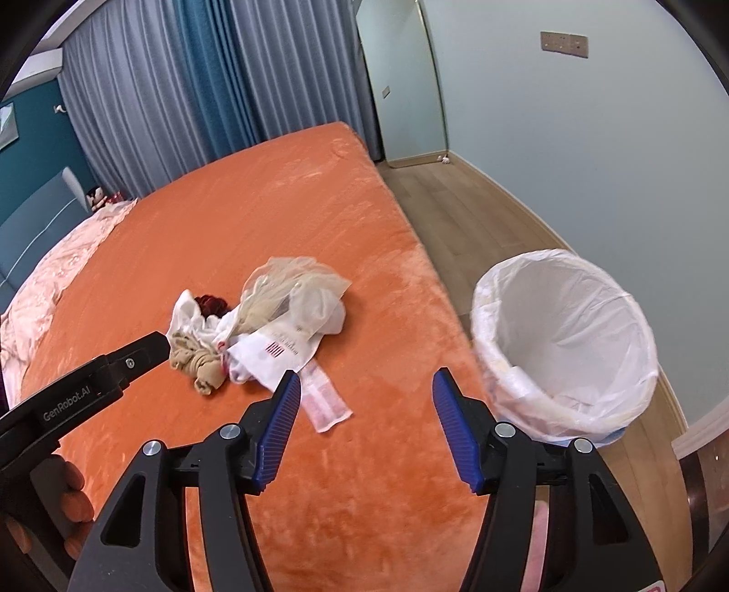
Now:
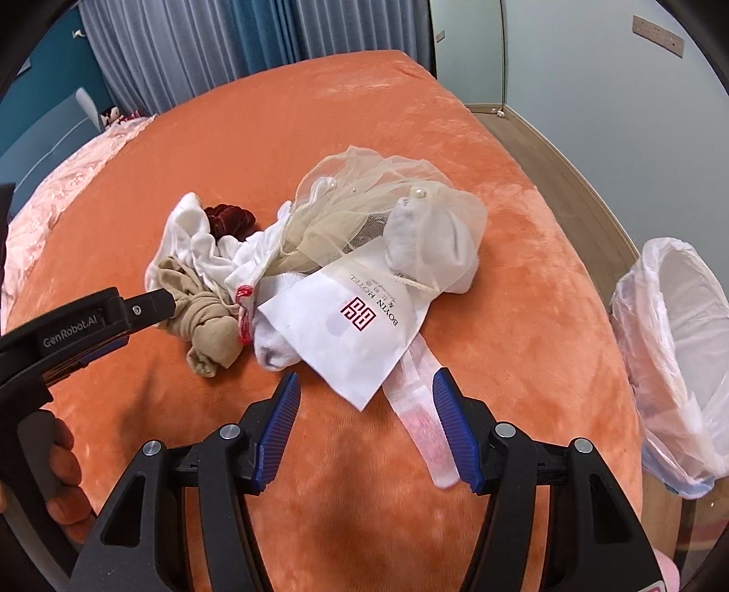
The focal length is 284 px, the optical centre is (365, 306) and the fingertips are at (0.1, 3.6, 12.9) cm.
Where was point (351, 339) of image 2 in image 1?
[270, 361]
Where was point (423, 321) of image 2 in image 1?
[315, 351]
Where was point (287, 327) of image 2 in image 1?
[241, 358]
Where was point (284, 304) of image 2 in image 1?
[239, 348]
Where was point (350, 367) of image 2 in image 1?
[270, 373]
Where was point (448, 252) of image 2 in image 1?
[315, 313]
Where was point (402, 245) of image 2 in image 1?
[294, 313]
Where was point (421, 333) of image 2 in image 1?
[314, 358]
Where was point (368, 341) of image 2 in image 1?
[279, 362]
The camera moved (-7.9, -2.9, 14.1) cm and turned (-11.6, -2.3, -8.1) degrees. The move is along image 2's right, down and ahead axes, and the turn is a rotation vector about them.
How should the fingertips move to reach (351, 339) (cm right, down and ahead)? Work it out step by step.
Match in image 1: (270, 361)
Lens distortion: too large to triangulate
Depth by eye ≈ 13.3 cm
Right of the camera = (x − centre x) × depth / focal length = (351 − 365) × 13.3 / 284 = -0.7 cm
Down from the camera = (y − centre y) × depth / focal length = (339 − 306) × 13.3 / 284 = 1.5 cm
Offset = (right, down, depth) − fingertips = (-0.7, 1.5, 13.3) − (0.1, 3.6, 12.9) = (-0.8, -2.1, 0.4) cm
Is that point where the fingertips would close? no
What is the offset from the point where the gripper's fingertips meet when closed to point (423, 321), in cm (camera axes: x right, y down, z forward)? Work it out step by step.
Match in image 1: (315, 351)
Lens distortion: small
Without the rotation = (315, 351) rotated by (11.6, 2.3, 8.1) degrees = (325, 287)
Parallax in x = 325 − 423 = -98 px
Pixels from centre = 325 − 365 = -40 px
Depth = (focal length × move right − pixels from centre × move ahead) / parallax = (284 × (-7.9) − (-40) × 14.1) / (-98) = (-2243.6 − (-564)) / (-98) = -1679.6 / (-98) = 17.1 cm
Right of the camera = (x − centre x) × depth / focal length = (423 − 365) × 17.1 / 284 = 3.5 cm
Down from the camera = (y − centre y) × depth / focal length = (321 − 306) × 17.1 / 284 = 0.9 cm
Offset = (right, down, depth) − fingertips = (3.5, 0.9, 17.1) − (0.1, 3.6, 12.9) = (3.4, -2.7, 4.2) cm
Is that point where the fingertips would close? no
